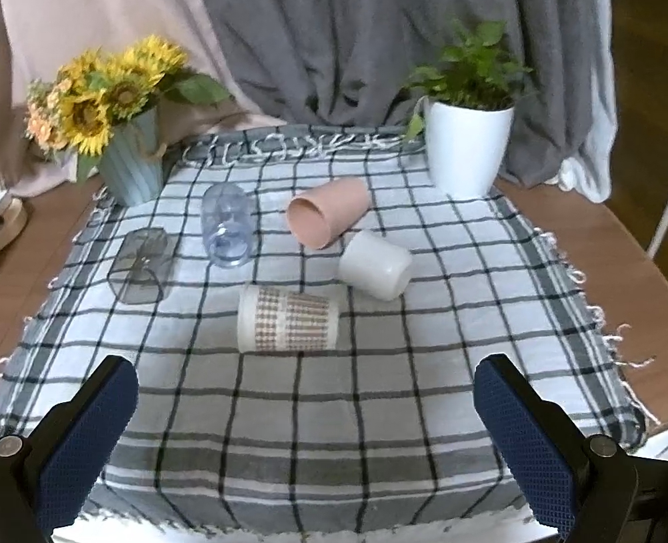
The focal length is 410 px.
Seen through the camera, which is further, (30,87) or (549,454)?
(30,87)

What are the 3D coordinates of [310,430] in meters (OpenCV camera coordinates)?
(-0.019, 0.142, 0.347)

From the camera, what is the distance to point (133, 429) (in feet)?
1.120

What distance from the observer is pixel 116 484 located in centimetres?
29.9

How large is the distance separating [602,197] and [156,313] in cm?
71.9

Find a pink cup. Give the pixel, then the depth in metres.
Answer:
(329, 211), 0.499 metres

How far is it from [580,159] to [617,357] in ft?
1.305

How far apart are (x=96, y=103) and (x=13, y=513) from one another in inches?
21.52

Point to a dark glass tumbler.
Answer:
(141,266)

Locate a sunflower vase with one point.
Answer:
(118, 116)

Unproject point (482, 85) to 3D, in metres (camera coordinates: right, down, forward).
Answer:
(0.223, -0.267, 0.533)

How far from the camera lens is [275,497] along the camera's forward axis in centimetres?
30.4

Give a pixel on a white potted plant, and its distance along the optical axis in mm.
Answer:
(469, 123), 517 mm

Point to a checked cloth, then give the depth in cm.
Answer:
[299, 416], 35.8 cm

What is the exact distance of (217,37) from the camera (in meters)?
0.650

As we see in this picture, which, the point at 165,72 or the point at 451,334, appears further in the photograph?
the point at 165,72

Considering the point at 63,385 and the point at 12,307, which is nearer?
the point at 63,385

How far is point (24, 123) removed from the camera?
2.156ft

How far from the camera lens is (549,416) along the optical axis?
0.080 meters

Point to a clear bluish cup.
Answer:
[227,224]

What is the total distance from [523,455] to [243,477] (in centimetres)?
29.1

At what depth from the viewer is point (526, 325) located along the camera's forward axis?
423mm

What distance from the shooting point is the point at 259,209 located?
0.610m
